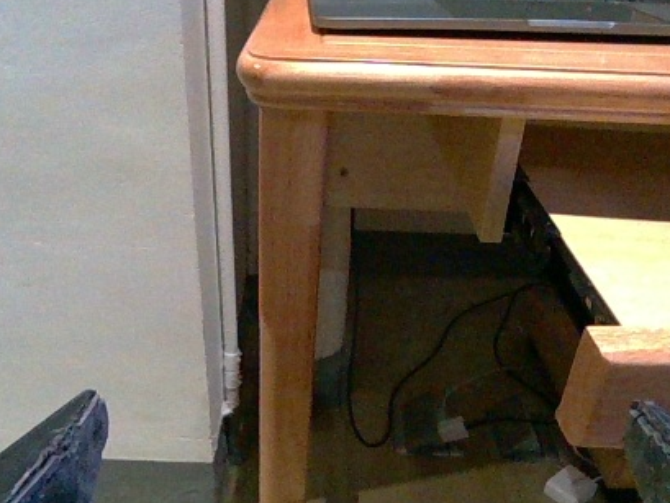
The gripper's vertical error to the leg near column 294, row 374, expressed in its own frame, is 0.211 m down.
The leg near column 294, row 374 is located 0.352 m from the end effector's fingertips.
